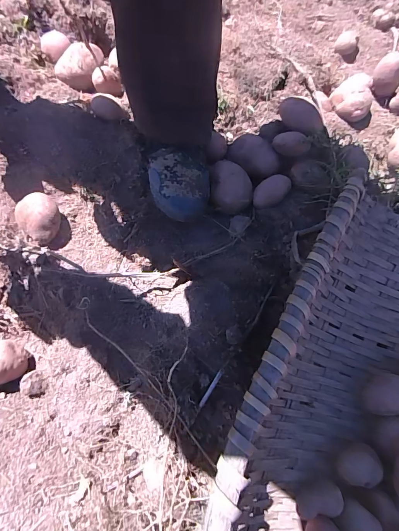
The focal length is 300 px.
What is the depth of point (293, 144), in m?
0.46
